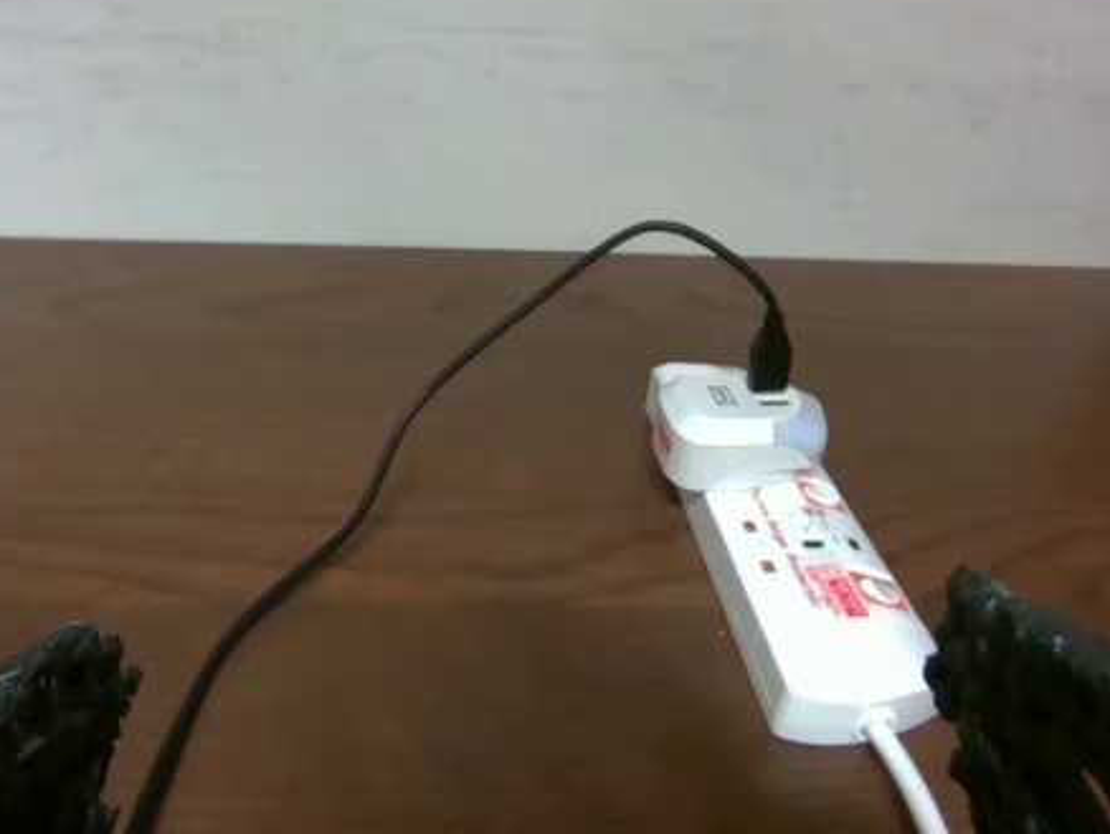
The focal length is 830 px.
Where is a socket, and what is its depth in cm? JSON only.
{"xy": [789, 576], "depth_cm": 30.8}
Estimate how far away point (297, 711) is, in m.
0.280
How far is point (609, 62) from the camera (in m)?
0.564
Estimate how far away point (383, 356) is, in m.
0.487
